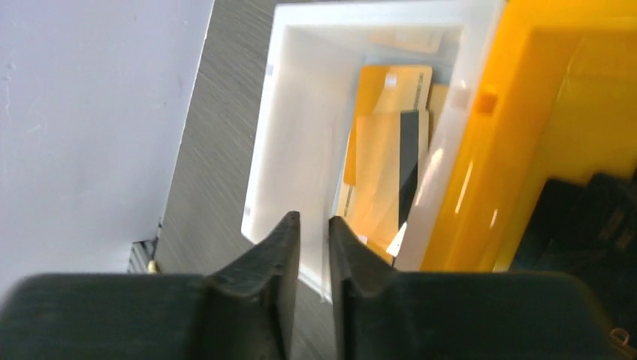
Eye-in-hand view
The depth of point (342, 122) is 22.5 cm.
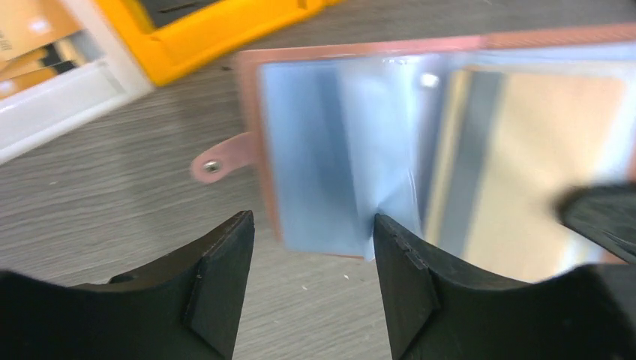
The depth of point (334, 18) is 24.6 cm.
